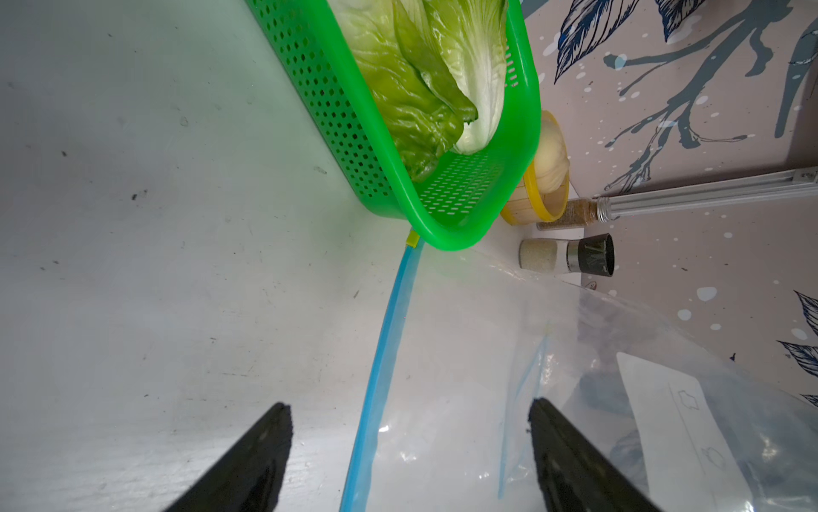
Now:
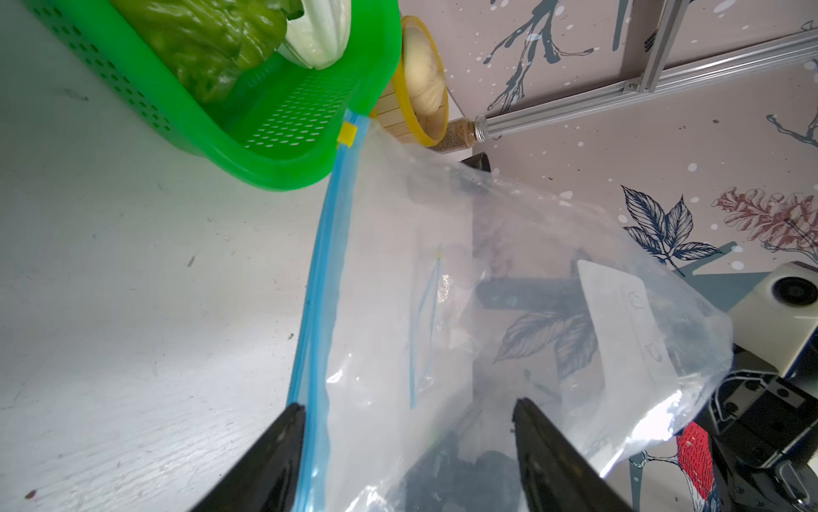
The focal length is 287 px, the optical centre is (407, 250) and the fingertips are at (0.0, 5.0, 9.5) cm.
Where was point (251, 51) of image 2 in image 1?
[439, 147]
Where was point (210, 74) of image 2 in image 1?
[421, 164]
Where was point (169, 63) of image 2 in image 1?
[400, 155]
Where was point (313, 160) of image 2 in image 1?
[467, 228]
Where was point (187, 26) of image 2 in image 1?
[413, 133]
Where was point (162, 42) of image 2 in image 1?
[398, 143]
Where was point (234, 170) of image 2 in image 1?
[420, 229]
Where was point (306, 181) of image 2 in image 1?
[460, 245]
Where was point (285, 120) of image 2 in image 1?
[440, 193]
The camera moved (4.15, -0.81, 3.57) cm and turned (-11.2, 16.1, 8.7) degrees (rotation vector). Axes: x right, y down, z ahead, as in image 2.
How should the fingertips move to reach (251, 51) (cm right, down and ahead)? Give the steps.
Same point in image 1: (439, 147)
Lens distortion: small
Without the rotation = (439, 147) rotated by (11.2, -16.1, -8.7) degrees = (334, 78)
Disparity in x = 334 - 251 = 83 px
Pixels from centre = 334 - 407 = -73 px
Depth = (focal length * move right - pixels from centre * move ahead) / disparity = (287 * 4.15 - (-73) * 3.57) / 83 = (1191.05 - (-260.61)) / 83 = 1451.66 / 83 = 17.5 cm
Right of the camera ~ -9.5 cm
Down from the camera ~ -11.3 cm
From the fingertips = (right, down, depth) - fingertips = (-9.5, -11.3, 17.5) - (0.0, 5.0, 9.5) = (-9.5, -16.3, 8.0) cm
Between the fingers? no
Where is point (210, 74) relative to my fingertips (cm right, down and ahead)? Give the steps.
Same point in image 1: (421, 164)
Lens distortion: small
Without the rotation = (421, 164) rotated by (11.2, -16.1, -8.7) degrees = (317, 99)
Disparity in x = 317 - 210 = 107 px
Pixels from centre = 317 - 407 = -90 px
Depth = (focal length * move right - pixels from centre * move ahead) / disparity = (287 * 4.15 - (-90) * 3.57) / 107 = (1191.05 - (-321.3)) / 107 = 1512.35 / 107 = 14.1 cm
Right of the camera ~ -9.7 cm
Down from the camera ~ -8.1 cm
From the fingertips = (right, down, depth) - fingertips = (-9.7, -8.1, 14.1) - (0.0, 5.0, 9.5) = (-9.7, -13.1, 4.6) cm
Between the fingers? no
